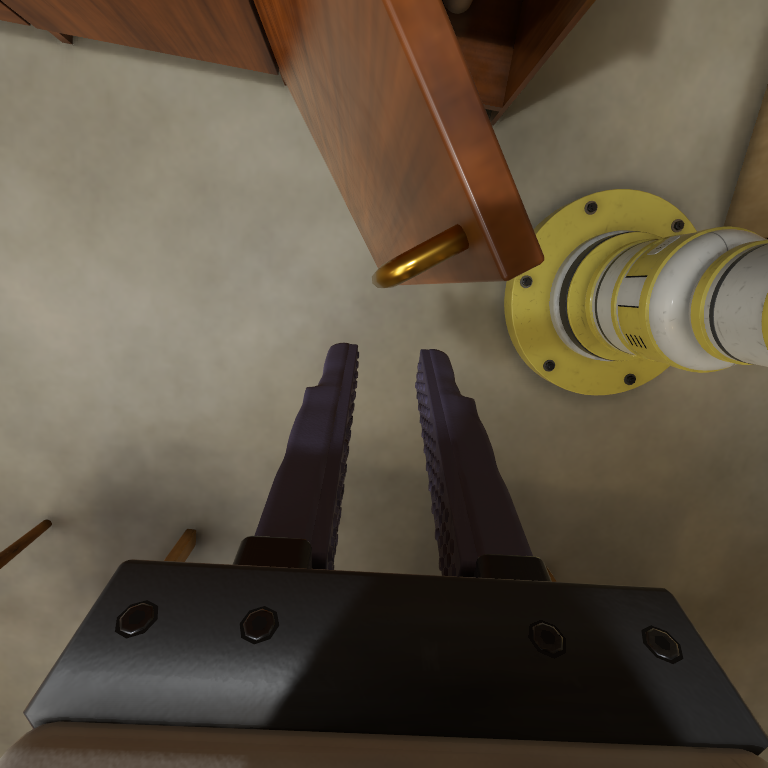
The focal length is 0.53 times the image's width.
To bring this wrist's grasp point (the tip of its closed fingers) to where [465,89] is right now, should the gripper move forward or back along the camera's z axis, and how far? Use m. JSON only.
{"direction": "back", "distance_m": 0.041}

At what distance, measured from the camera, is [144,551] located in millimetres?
996

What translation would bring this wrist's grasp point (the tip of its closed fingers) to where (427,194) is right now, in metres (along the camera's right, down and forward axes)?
(0.017, -0.074, 0.012)

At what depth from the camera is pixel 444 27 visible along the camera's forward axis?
12.3 cm

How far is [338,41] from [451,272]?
0.395 feet

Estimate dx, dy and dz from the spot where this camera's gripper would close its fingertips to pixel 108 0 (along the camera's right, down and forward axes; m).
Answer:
(-0.380, -0.520, 0.408)

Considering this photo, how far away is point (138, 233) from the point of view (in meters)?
0.838

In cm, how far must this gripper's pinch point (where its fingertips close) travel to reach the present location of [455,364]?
78.1

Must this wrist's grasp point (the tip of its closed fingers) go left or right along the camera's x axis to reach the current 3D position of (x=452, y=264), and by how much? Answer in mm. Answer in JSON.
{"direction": "right", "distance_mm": 31}

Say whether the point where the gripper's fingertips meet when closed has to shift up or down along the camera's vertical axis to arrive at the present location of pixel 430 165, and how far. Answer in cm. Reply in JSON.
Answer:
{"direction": "up", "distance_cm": 7.4}

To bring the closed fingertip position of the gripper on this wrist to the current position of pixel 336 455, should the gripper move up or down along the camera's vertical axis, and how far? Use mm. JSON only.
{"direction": "down", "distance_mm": 25}

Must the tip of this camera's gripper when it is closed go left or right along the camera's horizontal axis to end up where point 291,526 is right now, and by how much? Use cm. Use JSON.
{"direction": "left", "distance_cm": 1.9}

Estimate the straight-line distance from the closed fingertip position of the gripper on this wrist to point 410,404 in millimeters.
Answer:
783

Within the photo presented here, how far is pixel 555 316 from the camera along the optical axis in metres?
0.850

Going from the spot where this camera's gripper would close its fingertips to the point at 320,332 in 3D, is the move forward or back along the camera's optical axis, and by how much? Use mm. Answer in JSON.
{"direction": "forward", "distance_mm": 733}

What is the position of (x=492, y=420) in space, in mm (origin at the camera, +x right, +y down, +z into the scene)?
(250, 84, 966)

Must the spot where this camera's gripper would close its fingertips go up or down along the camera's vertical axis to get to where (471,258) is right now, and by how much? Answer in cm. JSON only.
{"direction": "up", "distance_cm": 4.2}

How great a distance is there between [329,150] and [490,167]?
1.585 ft

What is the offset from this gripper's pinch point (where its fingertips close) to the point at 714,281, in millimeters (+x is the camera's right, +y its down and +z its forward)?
(417, -122, 362)

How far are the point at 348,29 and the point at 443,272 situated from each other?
4.42 inches
